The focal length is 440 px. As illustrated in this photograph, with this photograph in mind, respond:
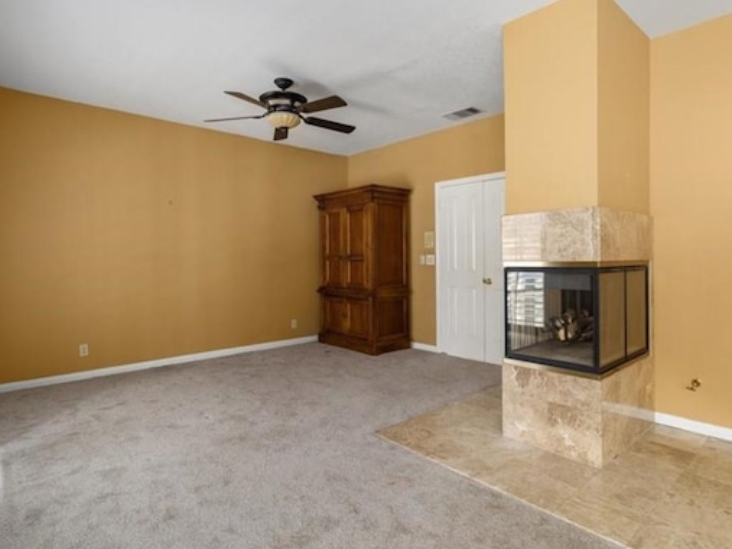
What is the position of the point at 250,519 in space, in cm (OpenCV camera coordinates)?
(-54, 115, 206)

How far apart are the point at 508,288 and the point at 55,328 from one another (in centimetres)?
425

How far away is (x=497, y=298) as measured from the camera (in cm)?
491

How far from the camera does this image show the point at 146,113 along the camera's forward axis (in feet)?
15.5

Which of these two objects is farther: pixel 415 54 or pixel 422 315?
pixel 422 315

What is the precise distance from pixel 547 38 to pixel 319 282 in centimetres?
439

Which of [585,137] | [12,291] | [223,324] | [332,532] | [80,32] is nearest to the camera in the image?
[332,532]

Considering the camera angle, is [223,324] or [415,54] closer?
[415,54]

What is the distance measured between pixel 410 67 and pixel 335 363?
10.3 ft

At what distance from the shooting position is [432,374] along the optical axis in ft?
14.8

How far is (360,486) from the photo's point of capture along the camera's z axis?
2.34 meters

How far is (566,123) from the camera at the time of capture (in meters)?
2.64

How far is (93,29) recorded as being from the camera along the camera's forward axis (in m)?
3.00

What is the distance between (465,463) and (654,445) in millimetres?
1265

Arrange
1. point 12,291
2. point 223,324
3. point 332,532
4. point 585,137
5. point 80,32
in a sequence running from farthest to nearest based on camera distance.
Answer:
1. point 223,324
2. point 12,291
3. point 80,32
4. point 585,137
5. point 332,532

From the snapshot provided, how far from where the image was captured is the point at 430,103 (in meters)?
4.49

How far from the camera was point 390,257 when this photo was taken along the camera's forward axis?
18.6ft

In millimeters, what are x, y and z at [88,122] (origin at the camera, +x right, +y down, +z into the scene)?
(-2842, -1564, 4453)

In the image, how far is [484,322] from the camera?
198 inches

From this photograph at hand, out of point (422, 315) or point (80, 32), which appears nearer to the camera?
point (80, 32)

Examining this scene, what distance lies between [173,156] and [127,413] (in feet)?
9.65

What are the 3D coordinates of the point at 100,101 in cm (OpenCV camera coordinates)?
(-269, -175, 439)

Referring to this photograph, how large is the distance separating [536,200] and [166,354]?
4.26 m
